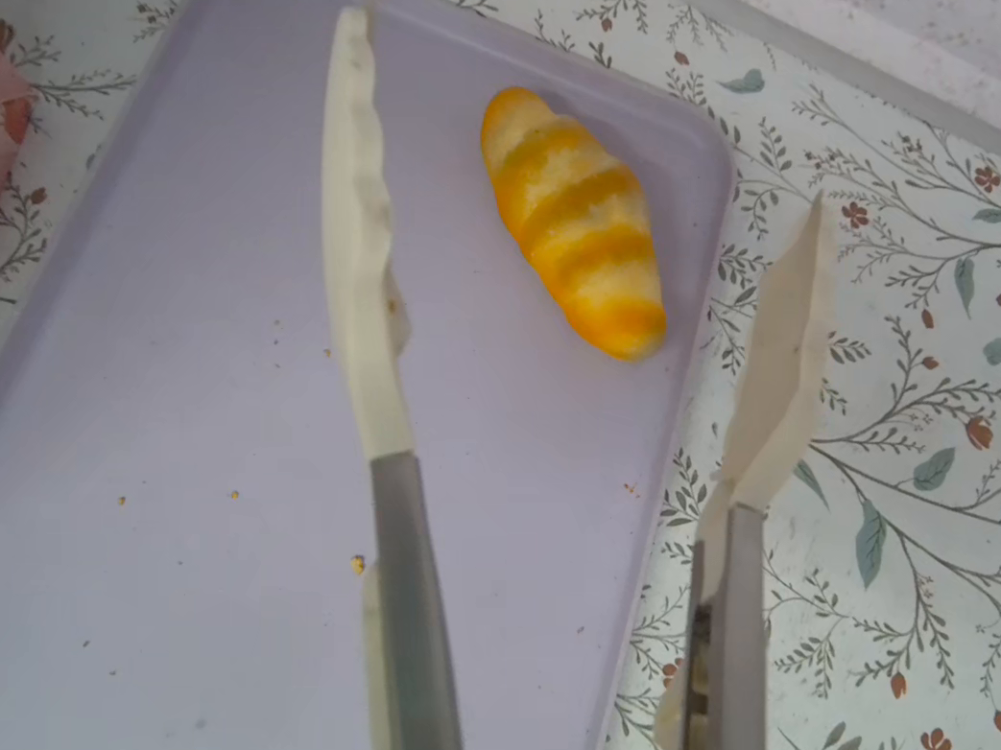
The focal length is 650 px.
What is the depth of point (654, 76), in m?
0.349
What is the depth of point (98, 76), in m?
0.292
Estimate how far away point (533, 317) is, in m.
0.303
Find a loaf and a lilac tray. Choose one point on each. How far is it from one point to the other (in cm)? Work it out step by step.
Loaf: pixel (570, 195), depth ≈ 28.0 cm
Lilac tray: pixel (83, 731), depth ≈ 23.8 cm
Offset across the image ≈ 26.9 cm
Depth offset = 28.0 − 23.8 = 4.2 cm
Straight-line distance = √(offset across the image² + depth offset²) = √(26.9² + 4.2²) = 27.2 cm
